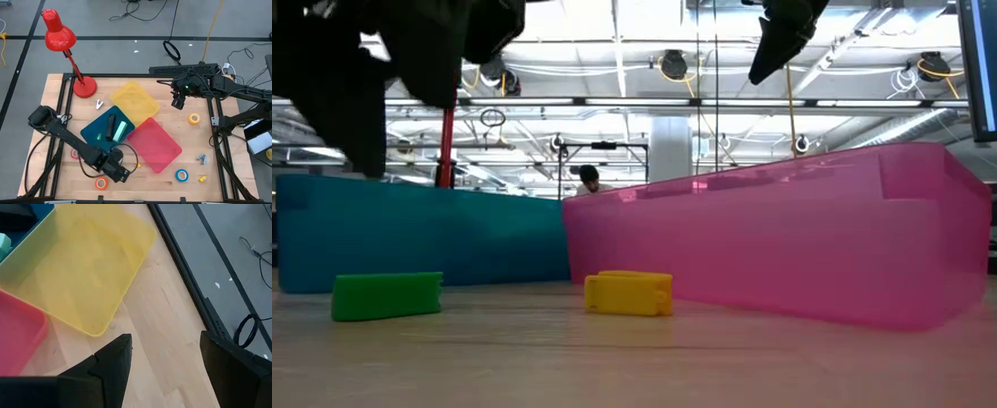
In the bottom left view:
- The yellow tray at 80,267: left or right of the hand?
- left
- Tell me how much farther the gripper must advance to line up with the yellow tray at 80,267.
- 28.5 centimetres
